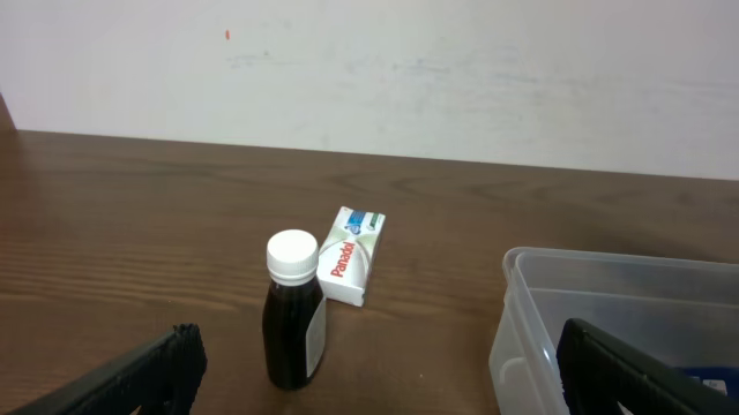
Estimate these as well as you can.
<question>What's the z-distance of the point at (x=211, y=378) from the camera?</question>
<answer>263 millimeters</answer>
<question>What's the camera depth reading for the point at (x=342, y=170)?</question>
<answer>566 millimeters</answer>
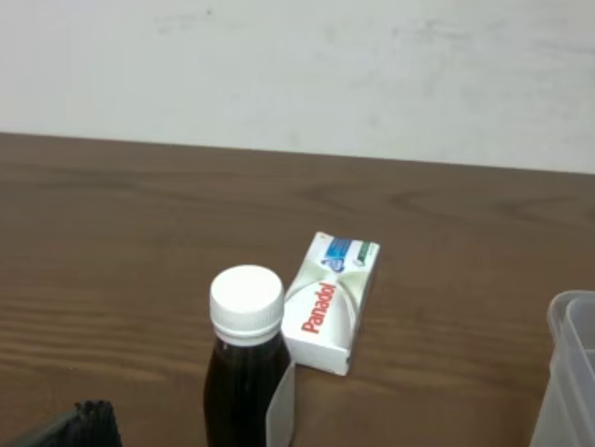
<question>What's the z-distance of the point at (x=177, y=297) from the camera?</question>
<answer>398 millimeters</answer>
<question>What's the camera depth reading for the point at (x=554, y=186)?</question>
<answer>568 millimeters</answer>
